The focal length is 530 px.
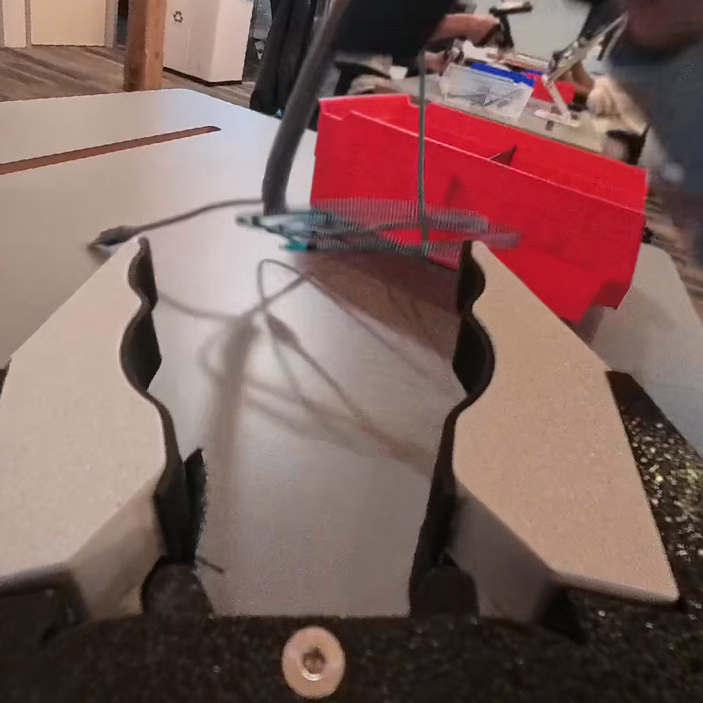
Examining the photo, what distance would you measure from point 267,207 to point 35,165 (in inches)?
10.05

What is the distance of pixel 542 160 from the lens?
22.98 inches

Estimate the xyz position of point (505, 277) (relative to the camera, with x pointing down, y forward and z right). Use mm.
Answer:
(-17, 116, 32)

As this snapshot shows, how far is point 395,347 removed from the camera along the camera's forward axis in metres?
0.353

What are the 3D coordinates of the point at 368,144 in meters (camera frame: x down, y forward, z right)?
(-0.185, 0.449, 0.013)

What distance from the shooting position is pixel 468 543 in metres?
0.076

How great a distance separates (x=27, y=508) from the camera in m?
0.066

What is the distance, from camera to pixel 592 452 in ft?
0.264

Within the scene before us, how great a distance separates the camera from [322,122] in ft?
1.504

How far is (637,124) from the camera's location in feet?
9.324

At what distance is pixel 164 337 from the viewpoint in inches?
11.66

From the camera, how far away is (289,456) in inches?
9.92

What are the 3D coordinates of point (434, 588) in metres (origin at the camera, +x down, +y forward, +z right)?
(0.025, 0.063, 0.009)
